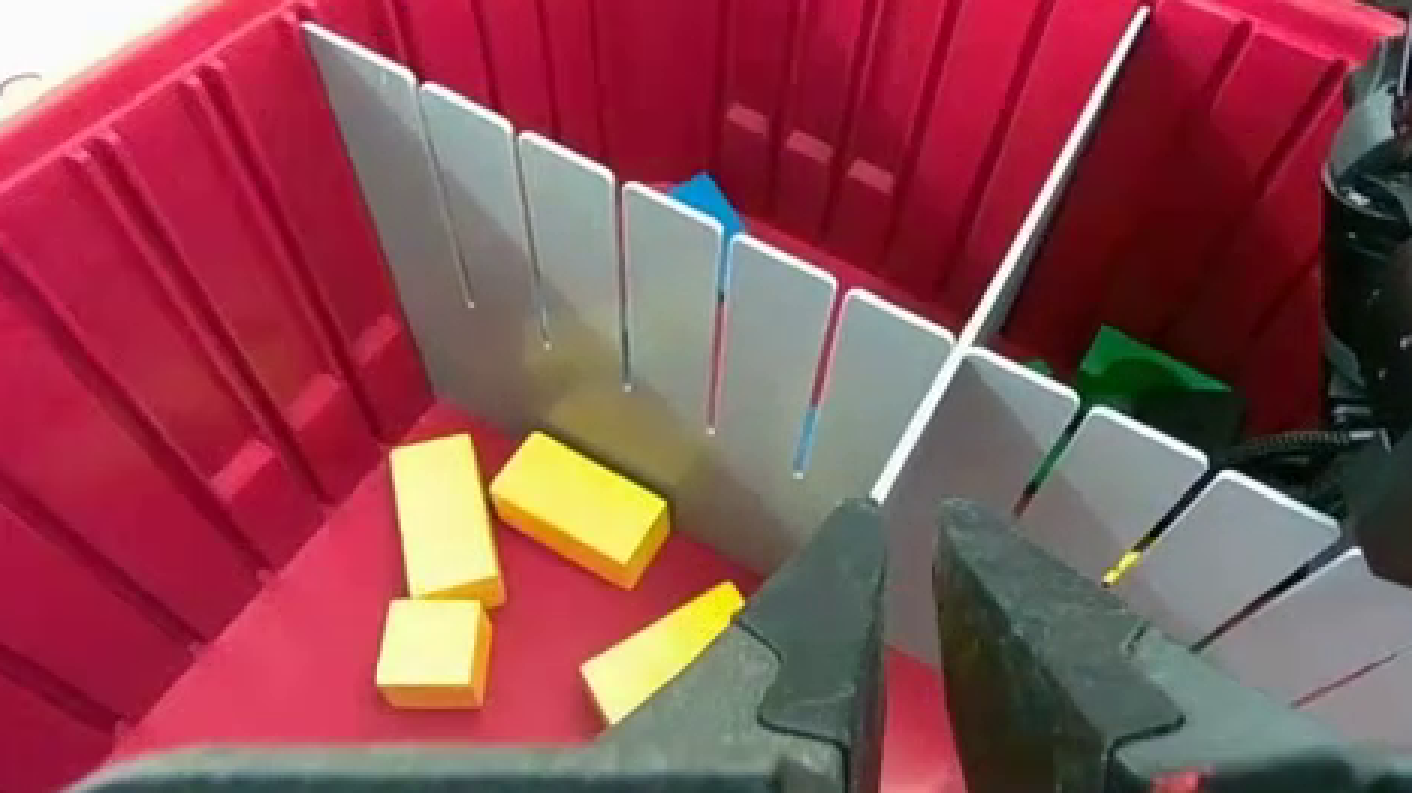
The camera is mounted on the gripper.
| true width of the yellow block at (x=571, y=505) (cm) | 3.5 |
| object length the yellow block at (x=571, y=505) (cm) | 6.3 |
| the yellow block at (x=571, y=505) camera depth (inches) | 13.8 |
